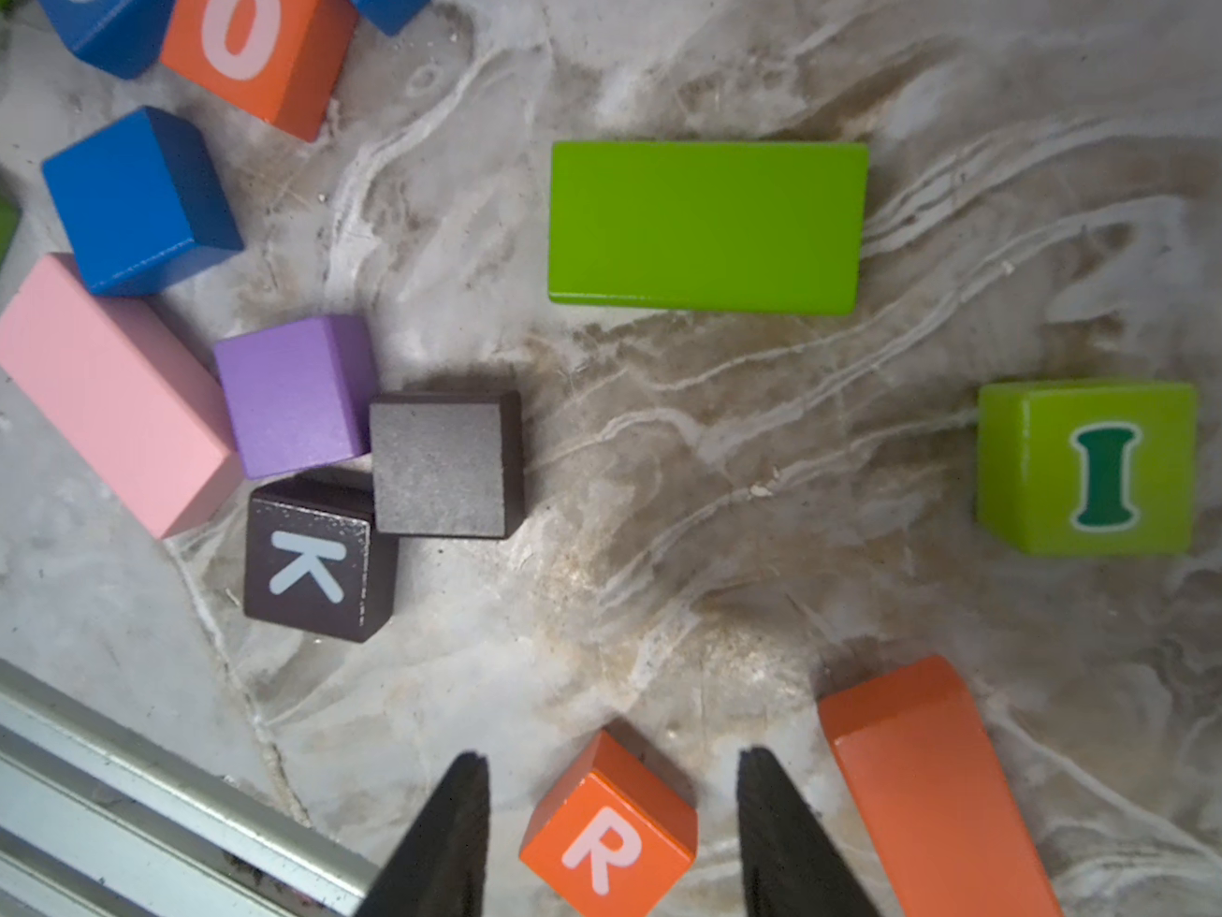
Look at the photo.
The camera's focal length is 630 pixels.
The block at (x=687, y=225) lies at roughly 12 centimeters from the camera.
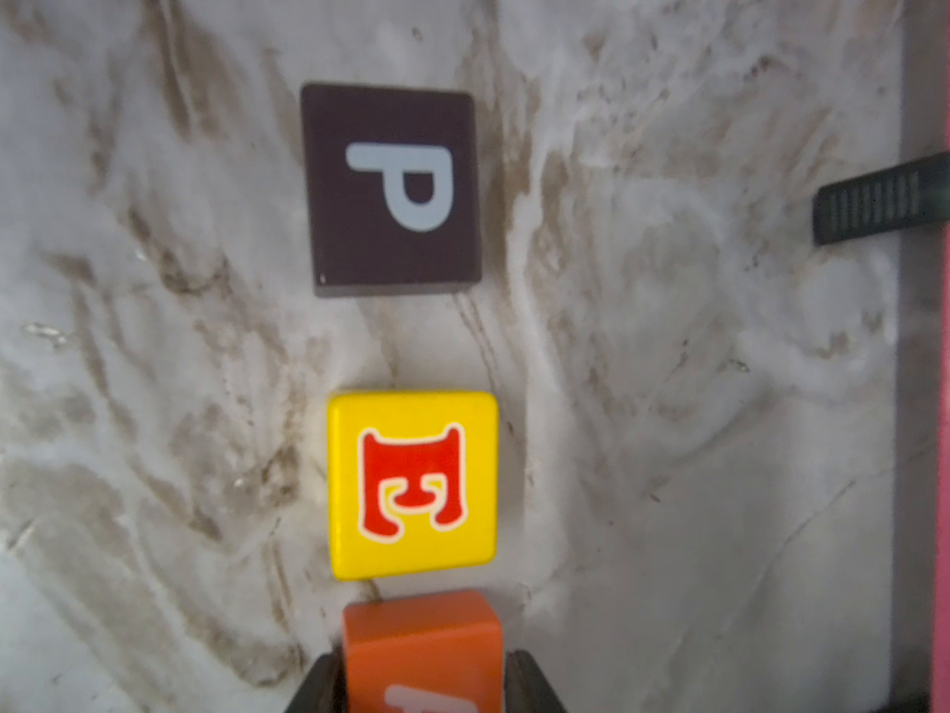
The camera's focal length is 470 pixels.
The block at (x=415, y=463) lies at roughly 8 centimeters from the camera.
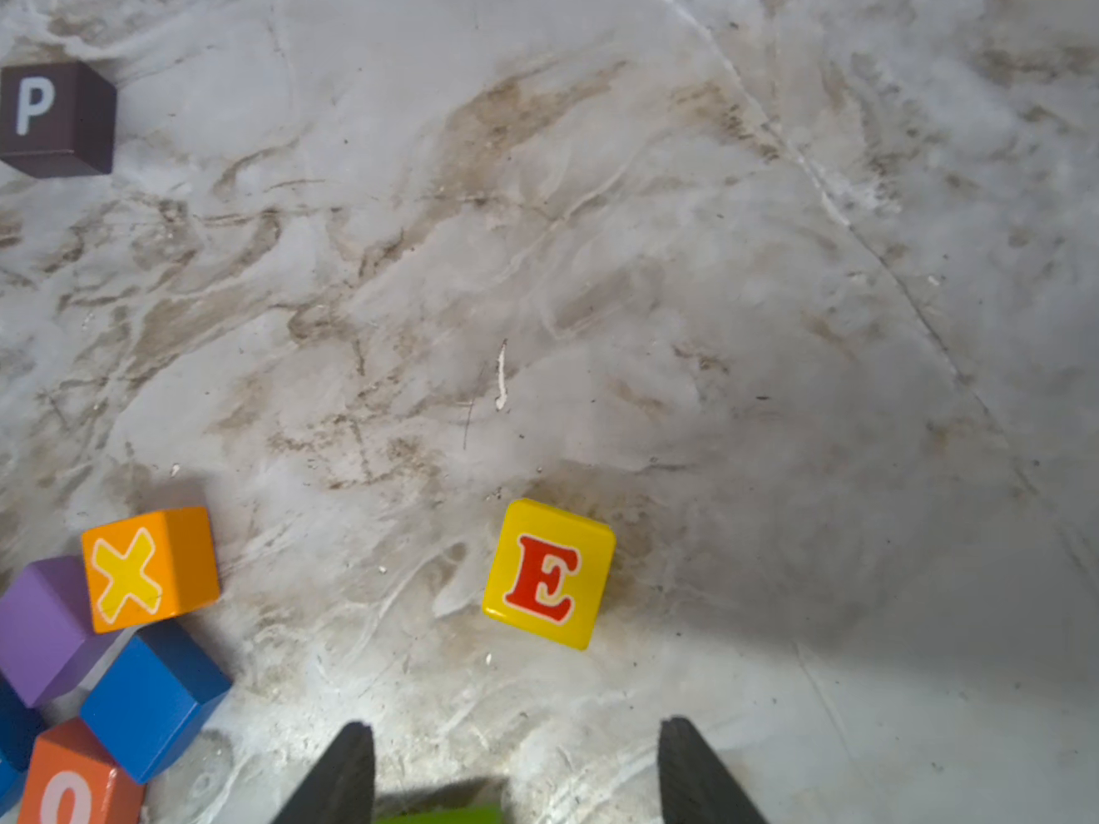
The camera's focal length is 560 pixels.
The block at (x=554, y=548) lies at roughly 14 centimeters from the camera.
